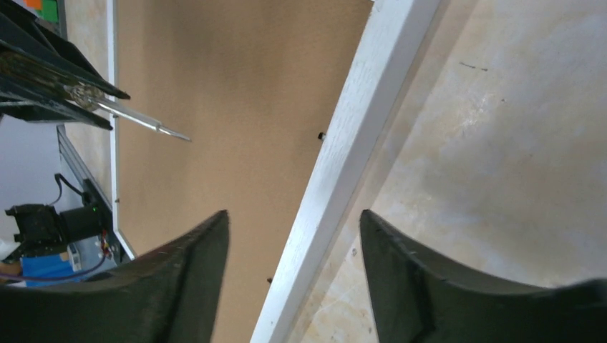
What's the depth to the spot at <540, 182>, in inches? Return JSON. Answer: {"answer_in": 5.1}
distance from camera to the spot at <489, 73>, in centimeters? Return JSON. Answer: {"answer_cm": 13.4}
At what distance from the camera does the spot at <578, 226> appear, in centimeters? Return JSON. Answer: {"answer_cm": 12.4}
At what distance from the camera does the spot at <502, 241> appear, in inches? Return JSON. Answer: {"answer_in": 5.7}
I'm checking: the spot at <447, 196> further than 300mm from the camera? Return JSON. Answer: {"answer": false}
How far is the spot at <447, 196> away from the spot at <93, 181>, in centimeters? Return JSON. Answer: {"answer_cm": 68.9}
